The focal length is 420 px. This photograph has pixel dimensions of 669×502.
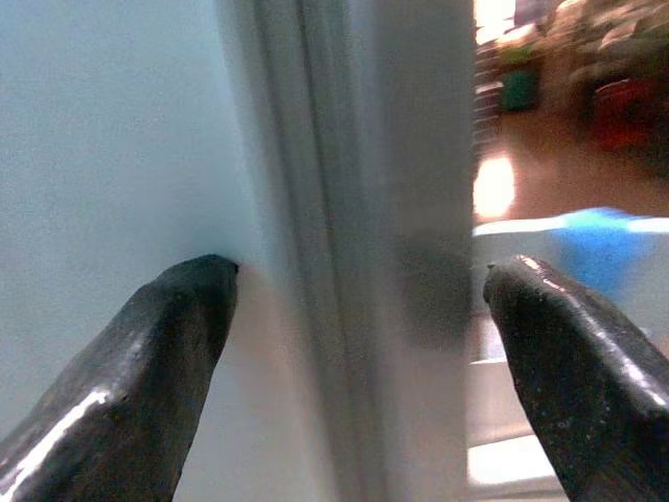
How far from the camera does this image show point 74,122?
89mm

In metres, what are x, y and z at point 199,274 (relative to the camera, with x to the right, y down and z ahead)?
(-0.026, 0.006, 0.083)

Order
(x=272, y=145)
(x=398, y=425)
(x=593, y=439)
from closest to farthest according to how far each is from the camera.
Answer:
(x=593, y=439)
(x=272, y=145)
(x=398, y=425)

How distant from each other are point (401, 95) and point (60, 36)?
2.69 inches

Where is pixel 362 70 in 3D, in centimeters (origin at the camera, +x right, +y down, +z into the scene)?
(0.6, -3.3, 8.0)

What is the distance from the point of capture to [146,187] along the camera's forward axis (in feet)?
0.300

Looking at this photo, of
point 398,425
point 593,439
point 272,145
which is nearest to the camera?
point 593,439

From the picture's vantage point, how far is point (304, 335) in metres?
0.106

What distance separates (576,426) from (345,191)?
6.0cm

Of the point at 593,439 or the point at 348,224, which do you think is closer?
the point at 593,439

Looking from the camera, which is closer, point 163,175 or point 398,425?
point 163,175

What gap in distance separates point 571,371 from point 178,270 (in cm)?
7.2

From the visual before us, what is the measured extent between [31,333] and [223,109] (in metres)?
0.079

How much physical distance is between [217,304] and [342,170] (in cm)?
3.8

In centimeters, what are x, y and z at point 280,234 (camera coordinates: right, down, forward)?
(-1.2, -0.3, 9.5)

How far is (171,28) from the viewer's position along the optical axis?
0.080m

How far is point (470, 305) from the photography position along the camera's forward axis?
112 mm

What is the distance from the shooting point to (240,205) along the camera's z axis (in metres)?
0.092

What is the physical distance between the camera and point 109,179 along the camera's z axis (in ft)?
0.300

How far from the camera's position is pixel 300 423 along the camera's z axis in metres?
0.120

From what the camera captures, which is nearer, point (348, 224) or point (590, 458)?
point (590, 458)

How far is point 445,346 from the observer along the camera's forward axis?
4.57 inches
